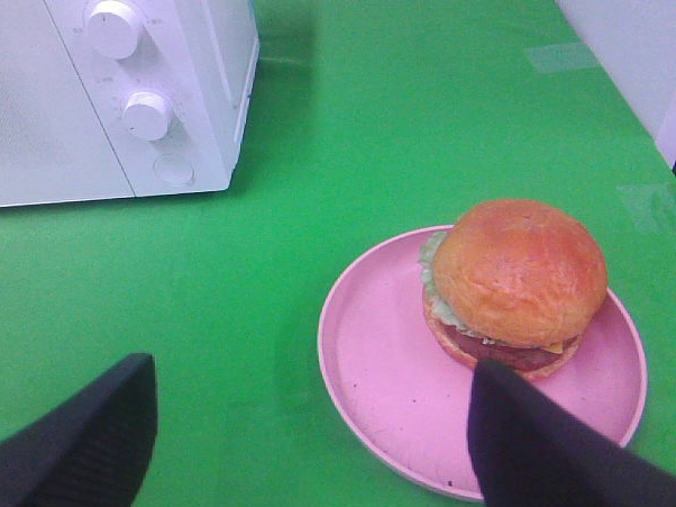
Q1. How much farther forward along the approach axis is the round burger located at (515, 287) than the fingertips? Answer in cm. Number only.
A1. 18.3

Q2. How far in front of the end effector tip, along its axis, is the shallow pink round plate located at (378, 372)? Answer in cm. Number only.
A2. 24.0

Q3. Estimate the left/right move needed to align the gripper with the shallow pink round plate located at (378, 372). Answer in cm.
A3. 4.9 right

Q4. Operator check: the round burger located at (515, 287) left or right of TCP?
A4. right

